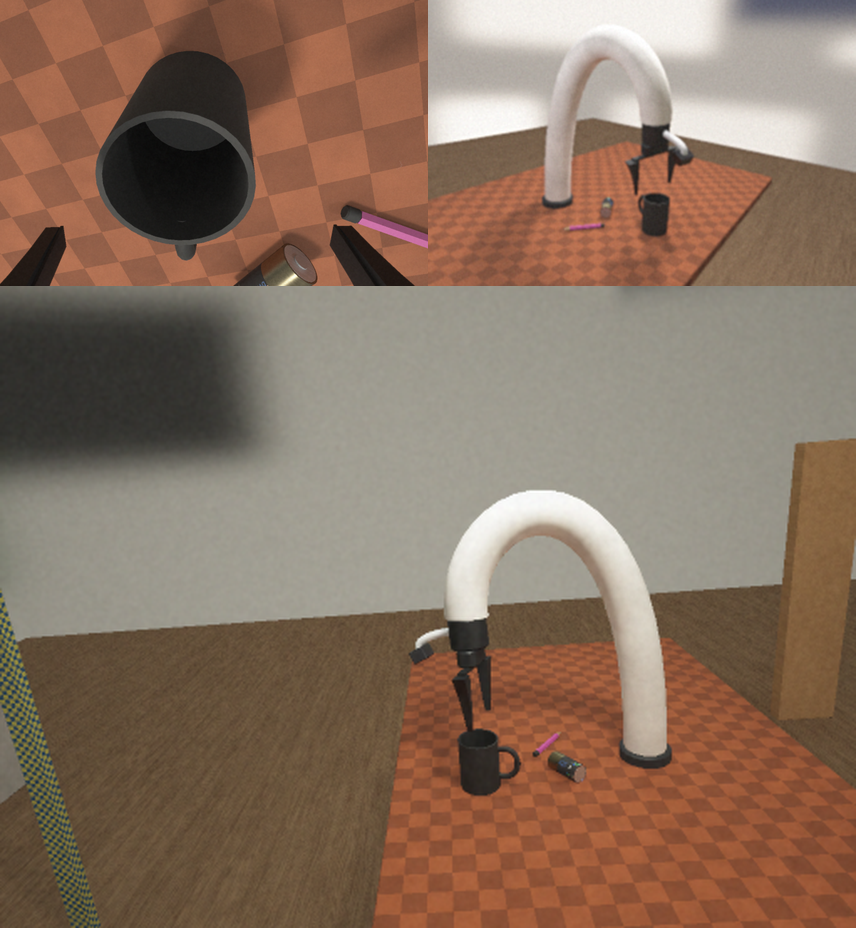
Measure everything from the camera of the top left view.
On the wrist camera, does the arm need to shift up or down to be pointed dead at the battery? down
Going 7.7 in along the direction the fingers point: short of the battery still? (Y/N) N
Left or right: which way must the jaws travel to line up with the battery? right
